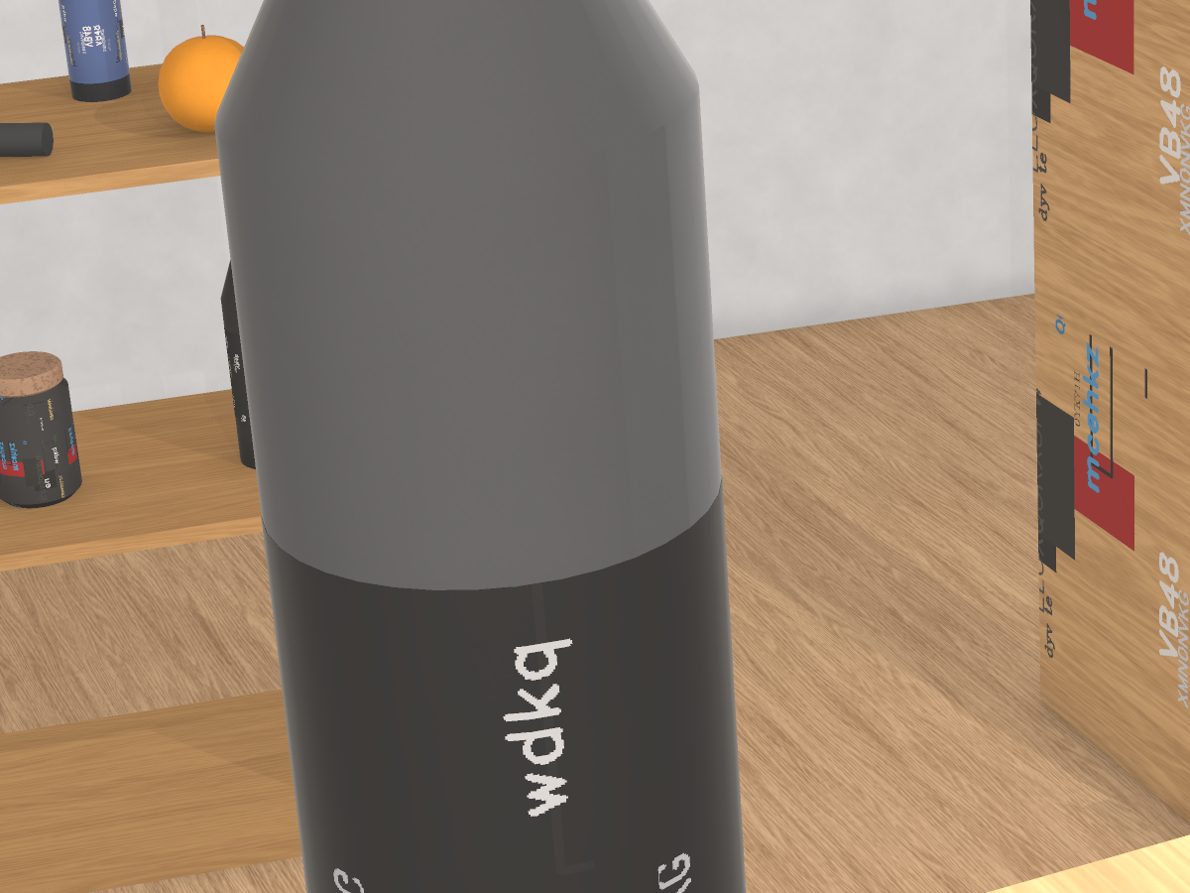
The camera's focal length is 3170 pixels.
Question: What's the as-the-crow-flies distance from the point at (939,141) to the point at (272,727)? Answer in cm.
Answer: 117.2 centimetres

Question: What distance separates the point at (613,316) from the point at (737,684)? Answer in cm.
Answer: 224.1 centimetres

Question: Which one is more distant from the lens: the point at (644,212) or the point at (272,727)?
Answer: The point at (272,727)

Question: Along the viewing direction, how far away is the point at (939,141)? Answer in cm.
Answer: 351.1 centimetres

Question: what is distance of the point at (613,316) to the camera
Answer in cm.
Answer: 55.4 centimetres

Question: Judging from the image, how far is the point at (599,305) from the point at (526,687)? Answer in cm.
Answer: 7.3 centimetres

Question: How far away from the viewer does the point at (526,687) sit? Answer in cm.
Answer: 57.3 centimetres

